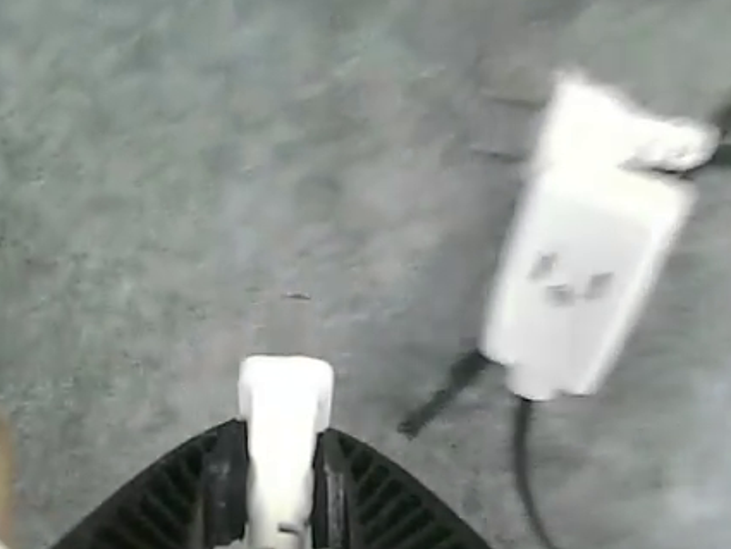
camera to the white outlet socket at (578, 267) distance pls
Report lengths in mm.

about 172 mm

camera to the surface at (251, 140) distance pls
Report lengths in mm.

about 181 mm

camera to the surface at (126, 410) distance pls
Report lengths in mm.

about 204 mm

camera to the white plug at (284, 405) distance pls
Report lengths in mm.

about 127 mm

